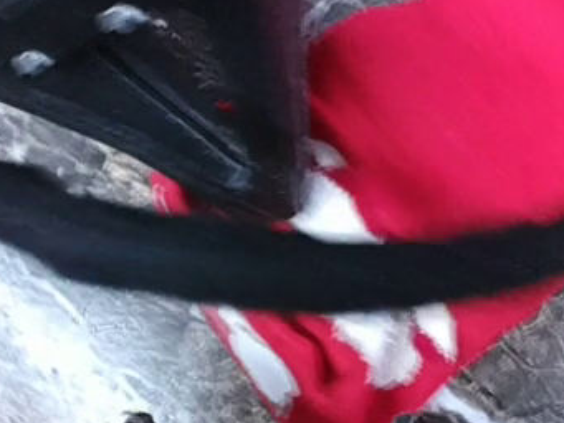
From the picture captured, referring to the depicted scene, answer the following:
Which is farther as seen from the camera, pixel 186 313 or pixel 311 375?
pixel 186 313

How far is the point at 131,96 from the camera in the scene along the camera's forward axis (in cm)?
10.7

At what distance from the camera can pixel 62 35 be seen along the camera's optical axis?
0.08 meters

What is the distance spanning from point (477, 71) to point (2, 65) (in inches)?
4.13

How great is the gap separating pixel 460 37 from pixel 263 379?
93mm

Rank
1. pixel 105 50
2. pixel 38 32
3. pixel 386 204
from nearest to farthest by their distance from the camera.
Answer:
pixel 38 32
pixel 105 50
pixel 386 204

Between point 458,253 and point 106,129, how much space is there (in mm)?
83

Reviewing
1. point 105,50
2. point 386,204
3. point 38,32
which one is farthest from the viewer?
point 386,204

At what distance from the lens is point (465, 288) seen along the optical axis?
0.13 metres

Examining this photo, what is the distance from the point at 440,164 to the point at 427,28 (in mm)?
34

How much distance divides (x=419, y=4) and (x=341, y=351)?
0.278ft

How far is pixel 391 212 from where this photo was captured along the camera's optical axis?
0.13 metres

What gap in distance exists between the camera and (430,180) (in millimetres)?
128

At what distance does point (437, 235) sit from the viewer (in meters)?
0.13

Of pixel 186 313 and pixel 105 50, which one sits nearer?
pixel 105 50

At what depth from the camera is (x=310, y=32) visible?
14.3cm

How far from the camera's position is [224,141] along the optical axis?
0.12 m

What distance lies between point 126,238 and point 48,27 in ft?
0.21

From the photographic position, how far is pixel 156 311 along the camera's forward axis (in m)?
0.13

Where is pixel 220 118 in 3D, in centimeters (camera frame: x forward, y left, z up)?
(11.7, 1.3, 2.0)

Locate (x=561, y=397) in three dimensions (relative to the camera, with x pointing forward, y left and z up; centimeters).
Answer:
(13.0, -7.3, -4.8)

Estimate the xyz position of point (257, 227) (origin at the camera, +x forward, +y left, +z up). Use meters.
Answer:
(0.132, 0.006, -0.004)

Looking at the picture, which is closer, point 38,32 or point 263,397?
point 38,32
